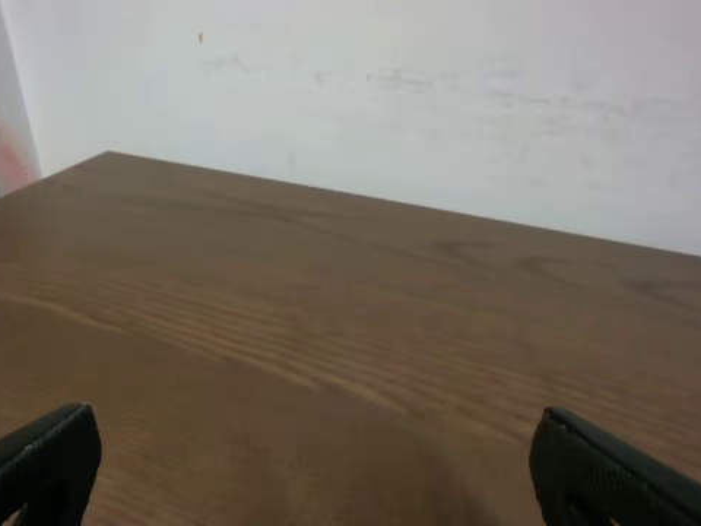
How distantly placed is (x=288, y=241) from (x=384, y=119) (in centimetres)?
22.6

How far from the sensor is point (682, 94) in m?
0.534

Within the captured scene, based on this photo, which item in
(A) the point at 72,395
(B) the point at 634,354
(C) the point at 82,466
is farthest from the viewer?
(B) the point at 634,354

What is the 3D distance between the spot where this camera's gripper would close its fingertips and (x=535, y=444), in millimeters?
46

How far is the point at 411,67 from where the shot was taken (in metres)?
0.587

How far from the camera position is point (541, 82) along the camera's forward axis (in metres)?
0.561

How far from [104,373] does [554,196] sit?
542 millimetres

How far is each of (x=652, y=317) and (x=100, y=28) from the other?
0.781m

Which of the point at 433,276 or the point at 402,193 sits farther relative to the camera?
the point at 402,193

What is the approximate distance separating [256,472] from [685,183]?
1.874 ft

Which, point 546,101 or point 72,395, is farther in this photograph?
point 546,101

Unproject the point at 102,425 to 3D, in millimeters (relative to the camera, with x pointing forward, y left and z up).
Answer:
(287, 157, -103)

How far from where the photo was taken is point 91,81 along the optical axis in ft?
2.308

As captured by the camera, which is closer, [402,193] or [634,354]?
[634,354]

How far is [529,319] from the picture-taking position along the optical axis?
43.1 cm

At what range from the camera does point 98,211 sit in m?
0.534

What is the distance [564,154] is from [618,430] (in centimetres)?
36.2

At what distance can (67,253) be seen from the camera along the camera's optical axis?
0.451m

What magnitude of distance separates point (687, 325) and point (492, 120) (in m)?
0.300

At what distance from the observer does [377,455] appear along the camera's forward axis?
29.3 cm

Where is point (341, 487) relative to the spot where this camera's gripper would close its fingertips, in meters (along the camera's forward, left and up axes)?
(0.177, -0.003, -0.095)

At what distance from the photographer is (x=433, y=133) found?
2.017 ft

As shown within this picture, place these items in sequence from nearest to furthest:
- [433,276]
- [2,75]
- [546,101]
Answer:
[433,276] < [546,101] < [2,75]

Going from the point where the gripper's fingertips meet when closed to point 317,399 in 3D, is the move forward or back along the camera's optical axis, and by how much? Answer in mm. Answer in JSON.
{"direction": "forward", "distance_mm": 231}

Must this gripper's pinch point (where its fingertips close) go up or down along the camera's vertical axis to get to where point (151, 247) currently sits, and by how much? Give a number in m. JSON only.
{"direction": "up", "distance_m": 0.050}

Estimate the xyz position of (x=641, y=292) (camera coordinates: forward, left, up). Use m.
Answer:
(0.489, -0.286, -0.030)

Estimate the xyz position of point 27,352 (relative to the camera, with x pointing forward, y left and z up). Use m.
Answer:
(0.332, 0.240, -0.067)
